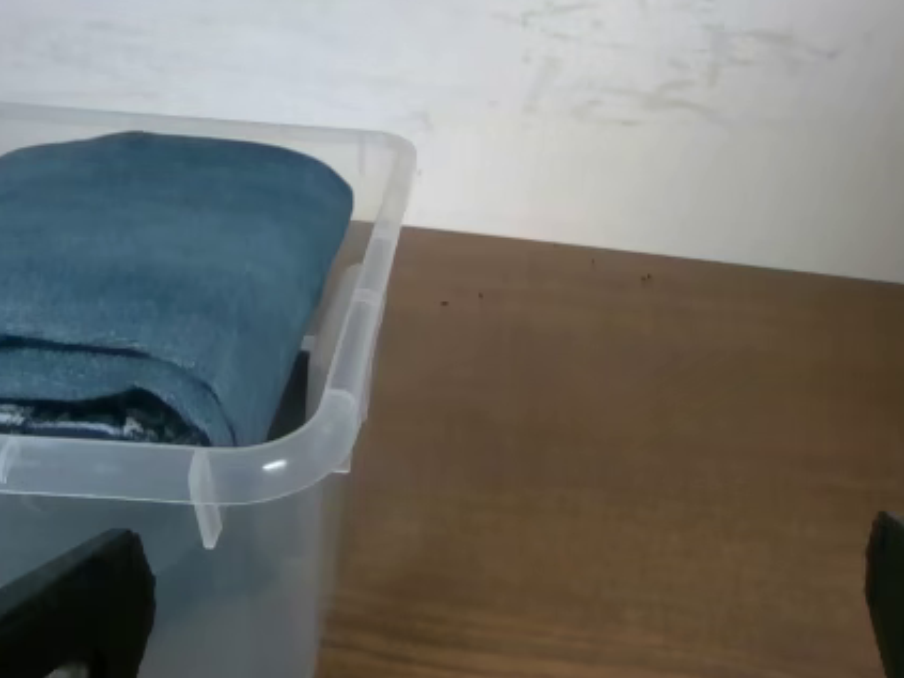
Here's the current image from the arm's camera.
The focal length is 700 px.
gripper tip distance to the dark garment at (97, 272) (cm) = 20.1
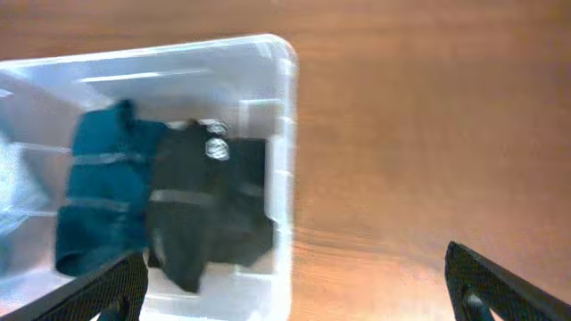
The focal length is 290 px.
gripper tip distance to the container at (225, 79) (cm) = 31.9
